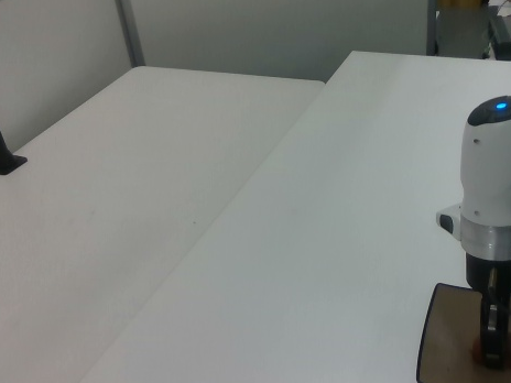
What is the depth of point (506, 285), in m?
0.815
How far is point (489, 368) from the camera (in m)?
0.893
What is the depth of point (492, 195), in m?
0.753
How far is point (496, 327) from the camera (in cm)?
81.8
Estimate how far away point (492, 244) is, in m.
0.783
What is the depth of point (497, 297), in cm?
82.4
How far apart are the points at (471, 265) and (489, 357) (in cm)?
13.8
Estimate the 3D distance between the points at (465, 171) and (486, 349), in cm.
24.1
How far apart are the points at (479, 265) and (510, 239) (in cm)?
5.7
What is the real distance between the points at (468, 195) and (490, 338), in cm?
18.3
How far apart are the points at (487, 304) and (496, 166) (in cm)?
18.9
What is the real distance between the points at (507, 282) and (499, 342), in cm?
7.8
